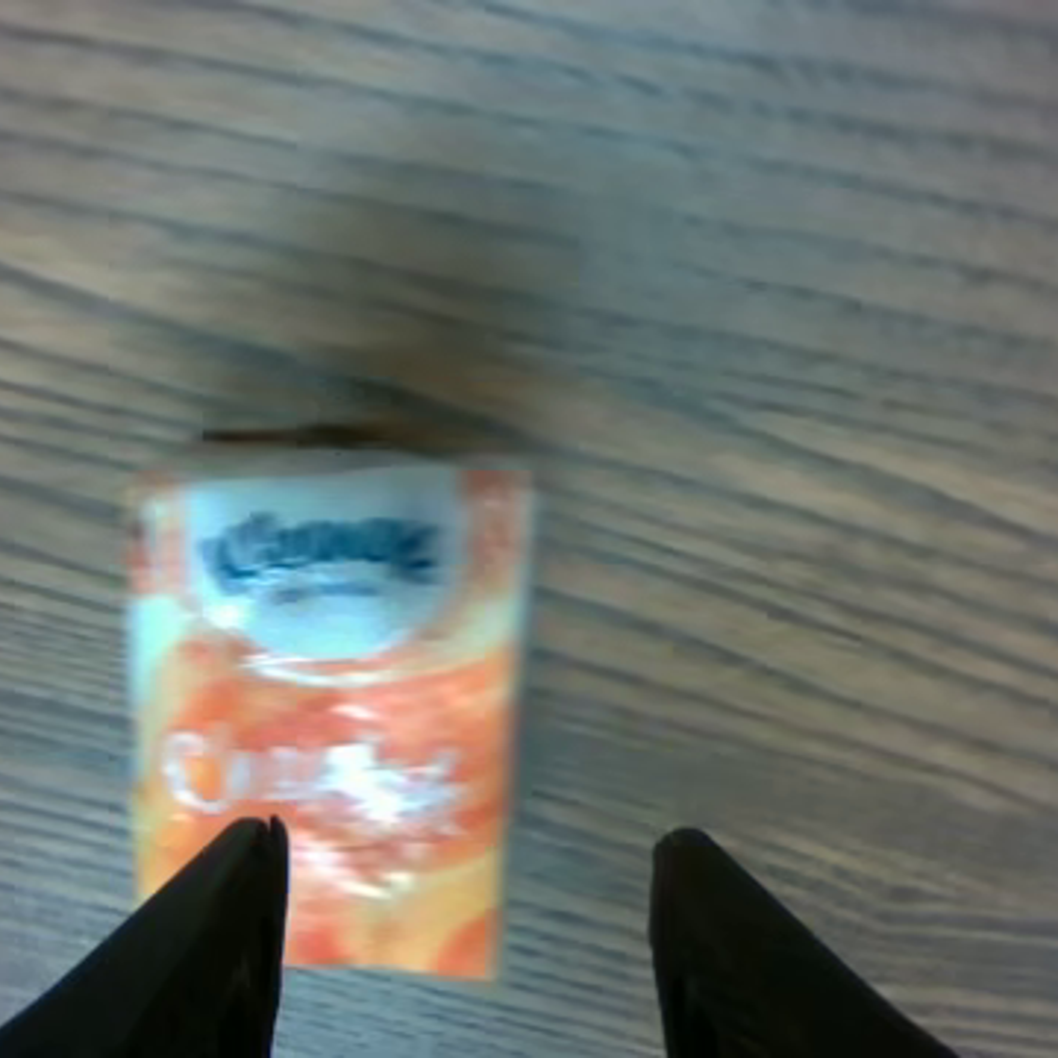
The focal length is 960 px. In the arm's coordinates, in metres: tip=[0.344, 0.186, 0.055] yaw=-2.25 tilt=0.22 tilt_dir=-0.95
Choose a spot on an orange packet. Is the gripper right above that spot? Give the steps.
Orange packet: pixel (330, 559)
Where the gripper would land: (461, 732)
Error right in the image ≈ -0.017 m
Error up in the image ≈ 0.024 m
Image right, in the arm's axes = (cos(yaw), sin(yaw)) = (cos(-2.25), sin(-2.25)) = (-0.628, -0.778)
Image up, in the arm's axes = (-sin(yaw), cos(yaw)) = (0.778, -0.628)
Move = error right * image right + error up * image up = -0.017 * (-0.628, -0.778) + 0.024 * (0.778, -0.628) = (0.029, -0.002) m
Target = tip + move = (0.344, 0.186) + (0.029, -0.002) = (0.373, 0.184) m
Length of the move = sqrt(0.029^2 + (-0.002)^2) = 0.029 m
Lined up (within 0.02 m)? 0.029 >= 0.02, so no
